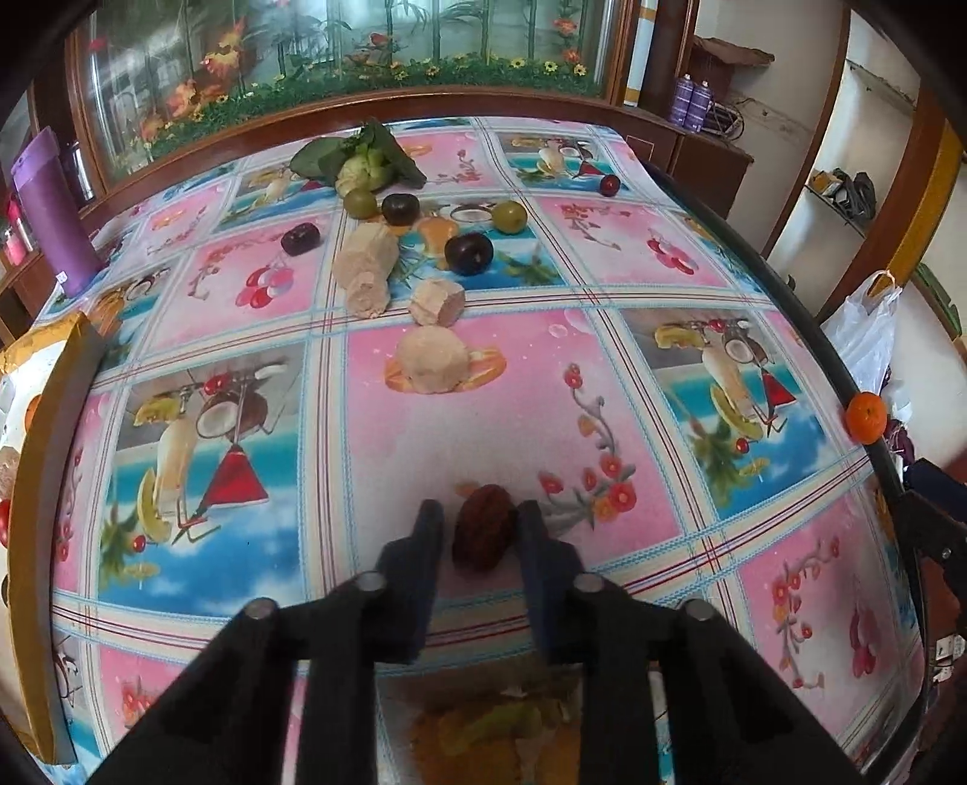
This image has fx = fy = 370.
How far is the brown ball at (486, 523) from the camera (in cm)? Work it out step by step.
True size ≈ 3.0 cm
Endpoints: (477, 571), (494, 484)
Size in pixels = √((494 − 477)² + (571 − 484)²) = 89 px
Depth = focal length × true size / size in pixels = 370 × 3.0 / 89 = 12.5 cm
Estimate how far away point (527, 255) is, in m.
0.218
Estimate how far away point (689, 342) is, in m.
0.185
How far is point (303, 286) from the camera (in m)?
0.192
